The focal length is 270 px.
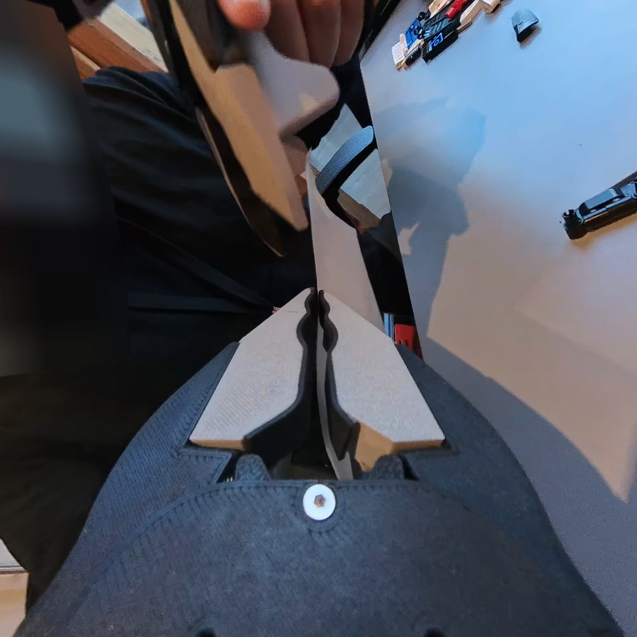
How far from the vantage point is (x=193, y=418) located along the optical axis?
0.227ft

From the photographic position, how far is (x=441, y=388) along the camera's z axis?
79mm

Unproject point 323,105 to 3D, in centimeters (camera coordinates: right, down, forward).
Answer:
(0.2, -9.9, 12.5)

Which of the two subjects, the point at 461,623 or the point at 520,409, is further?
the point at 520,409

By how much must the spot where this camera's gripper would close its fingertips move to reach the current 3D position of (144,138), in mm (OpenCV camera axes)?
(-192, -184, 142)

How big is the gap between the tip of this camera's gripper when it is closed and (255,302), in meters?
0.158

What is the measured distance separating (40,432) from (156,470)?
27.2 cm

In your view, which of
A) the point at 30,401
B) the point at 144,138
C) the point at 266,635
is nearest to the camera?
the point at 266,635

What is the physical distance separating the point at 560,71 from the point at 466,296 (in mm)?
174

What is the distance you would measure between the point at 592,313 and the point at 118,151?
416 mm

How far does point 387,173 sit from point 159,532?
1.228 feet

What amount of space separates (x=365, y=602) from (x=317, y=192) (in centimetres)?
16.2

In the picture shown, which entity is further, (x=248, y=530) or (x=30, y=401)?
(x=30, y=401)

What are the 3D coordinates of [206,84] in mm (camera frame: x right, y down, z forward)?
(-48, -100, 115)

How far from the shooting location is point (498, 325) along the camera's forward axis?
15.4 cm

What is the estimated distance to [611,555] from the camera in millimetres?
93

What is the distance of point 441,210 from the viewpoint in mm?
228

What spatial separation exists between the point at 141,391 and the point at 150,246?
149mm

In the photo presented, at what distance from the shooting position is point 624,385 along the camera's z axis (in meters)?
0.106

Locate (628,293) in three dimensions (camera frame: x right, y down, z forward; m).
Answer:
(0.134, -0.011, 0.116)

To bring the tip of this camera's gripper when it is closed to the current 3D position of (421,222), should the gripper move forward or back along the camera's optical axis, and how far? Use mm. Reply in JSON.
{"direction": "forward", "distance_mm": 91}

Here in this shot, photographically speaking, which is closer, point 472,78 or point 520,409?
point 520,409

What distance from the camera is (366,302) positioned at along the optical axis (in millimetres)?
171

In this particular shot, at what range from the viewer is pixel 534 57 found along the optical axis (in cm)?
21.1

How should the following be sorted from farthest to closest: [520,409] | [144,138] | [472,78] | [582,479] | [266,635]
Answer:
1. [144,138]
2. [472,78]
3. [520,409]
4. [582,479]
5. [266,635]

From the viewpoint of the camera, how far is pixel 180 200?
29.4 cm

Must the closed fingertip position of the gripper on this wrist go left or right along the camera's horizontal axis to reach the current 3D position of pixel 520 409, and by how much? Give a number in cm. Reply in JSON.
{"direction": "right", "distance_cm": 9.9}
